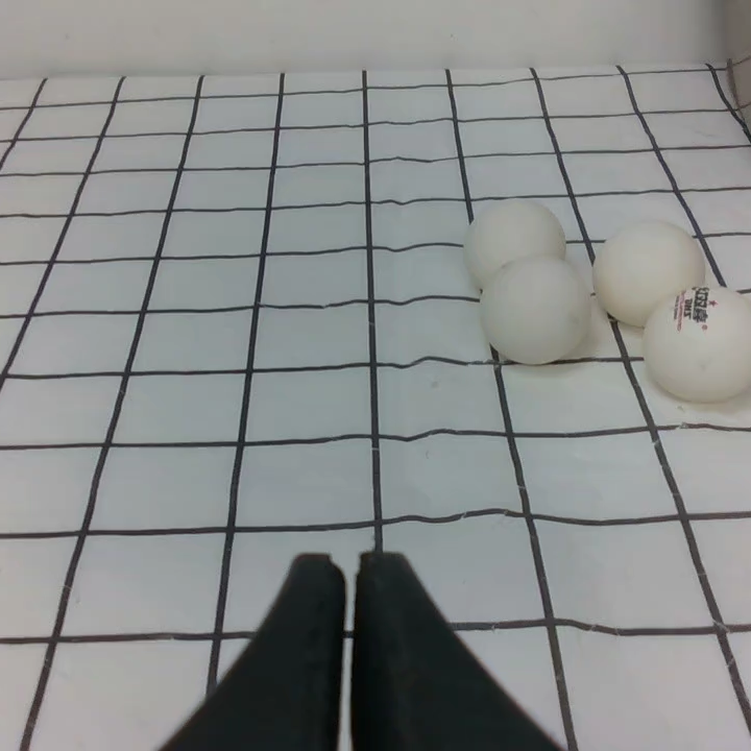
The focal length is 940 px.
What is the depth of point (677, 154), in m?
0.468
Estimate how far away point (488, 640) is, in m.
0.268
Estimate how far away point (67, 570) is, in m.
0.291
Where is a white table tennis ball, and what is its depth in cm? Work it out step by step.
Location: (706, 335)
Opposite edges: (706, 287), (706, 402)
Apparent size = 402 - 287 = 115 px
Actual size ≈ 4.0 cm
Distance = focal length × actual size / apparent size = 940 × 4.0 / 115 = 32.7 cm
